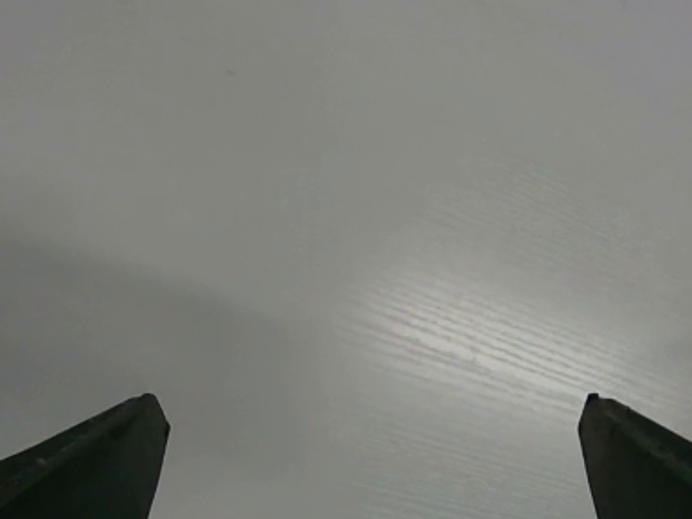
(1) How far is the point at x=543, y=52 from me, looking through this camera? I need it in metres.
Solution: 0.370
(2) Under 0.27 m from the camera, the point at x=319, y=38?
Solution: no
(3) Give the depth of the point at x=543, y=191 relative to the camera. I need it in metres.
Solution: 0.366
